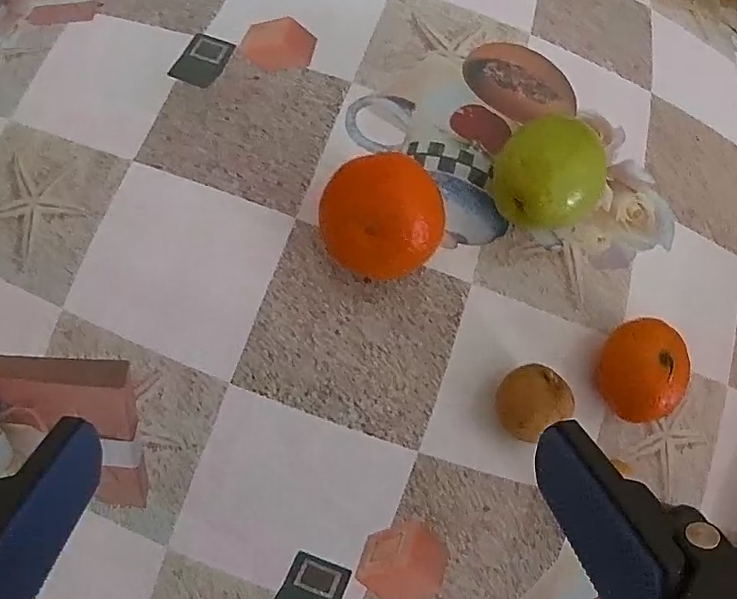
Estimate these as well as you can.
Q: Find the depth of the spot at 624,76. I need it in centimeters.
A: 21.7
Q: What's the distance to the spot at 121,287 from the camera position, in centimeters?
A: 17.0
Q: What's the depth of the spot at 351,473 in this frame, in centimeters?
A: 16.9
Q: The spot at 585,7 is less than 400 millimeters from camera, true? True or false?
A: true
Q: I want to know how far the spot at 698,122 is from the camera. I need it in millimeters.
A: 219
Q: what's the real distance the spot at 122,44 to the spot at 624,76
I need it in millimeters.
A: 232
